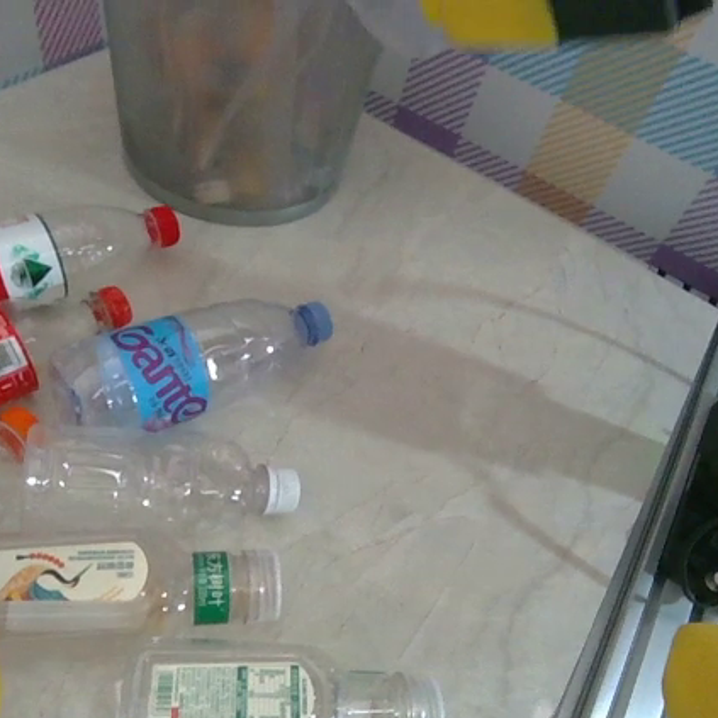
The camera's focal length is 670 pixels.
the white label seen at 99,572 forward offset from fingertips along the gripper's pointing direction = 19.8 centimetres
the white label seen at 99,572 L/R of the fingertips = left
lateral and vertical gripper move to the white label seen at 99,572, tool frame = left 11.4 centimetres / down 14.9 centimetres
